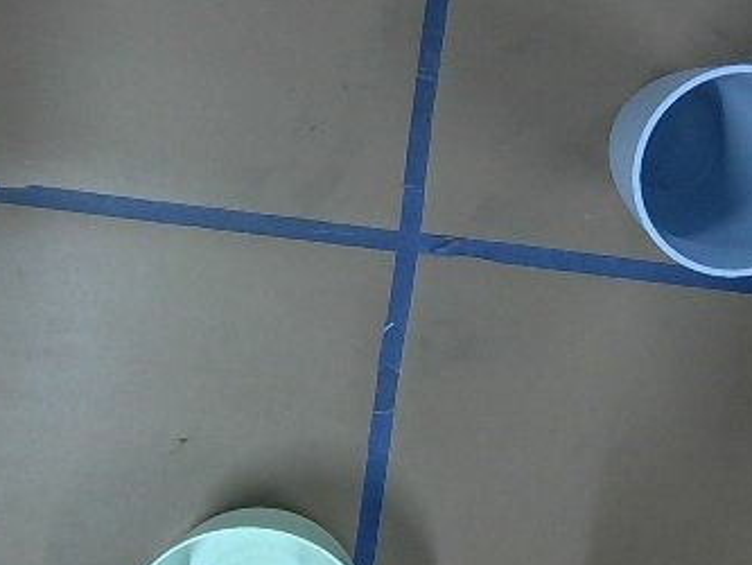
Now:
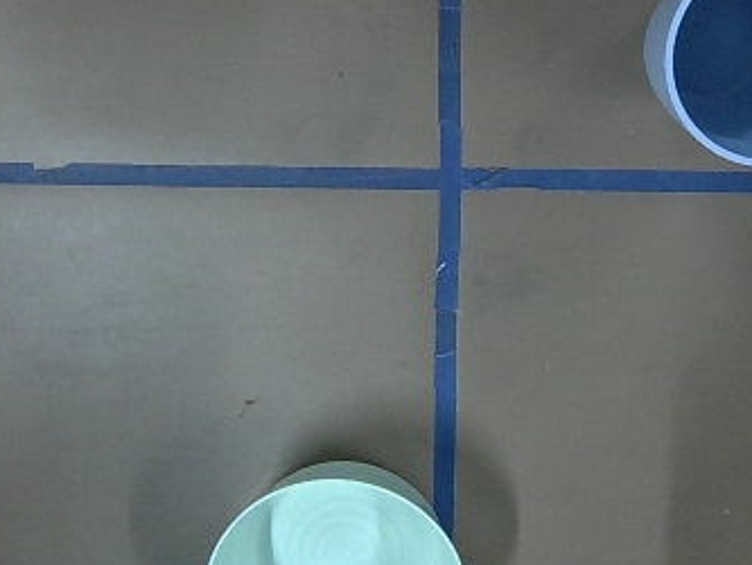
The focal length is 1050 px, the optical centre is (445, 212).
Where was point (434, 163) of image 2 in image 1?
[394, 225]
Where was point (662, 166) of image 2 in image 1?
[612, 252]
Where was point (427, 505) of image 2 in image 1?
[348, 559]
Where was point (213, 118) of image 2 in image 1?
[181, 157]
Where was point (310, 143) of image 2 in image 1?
[274, 192]
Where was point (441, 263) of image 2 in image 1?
[389, 322]
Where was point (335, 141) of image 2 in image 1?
[299, 193]
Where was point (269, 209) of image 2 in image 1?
[226, 252]
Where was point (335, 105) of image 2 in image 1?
[304, 158]
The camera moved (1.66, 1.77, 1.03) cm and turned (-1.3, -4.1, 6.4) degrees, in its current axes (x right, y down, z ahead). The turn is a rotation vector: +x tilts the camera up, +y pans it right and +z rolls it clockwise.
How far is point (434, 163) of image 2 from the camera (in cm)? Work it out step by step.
Same point in image 1: (394, 225)
Lens distortion: small
With the camera's turn undone = (394, 225) rotated by (1.3, 4.1, -6.4) degrees = (469, 203)
Parallax in y = 203 - 163 = 40 px
Pixels from centre = 203 - 212 = -9 px
Depth = (focal length · move down - pixels from centre · move ahead) / parallax = (1050 · 1.77 - (-9) · 1.03) / 40 = (1858.5 - (-9.27)) / 40 = 1867.77 / 40 = 46.7 cm
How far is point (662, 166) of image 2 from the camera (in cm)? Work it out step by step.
Same point in image 1: (612, 252)
Lens distortion: small
With the camera's turn undone = (612, 252) rotated by (1.3, 4.1, -6.4) degrees = (692, 205)
Parallax in y = 205 - 166 = 39 px
Pixels from centre = 205 - 212 = -7 px
Depth = (focal length · move down - pixels from centre · move ahead) / parallax = (1050 · 1.77 - (-7) · 1.03) / 39 = (1858.5 - (-7.21)) / 39 = 1865.71 / 39 = 47.8 cm
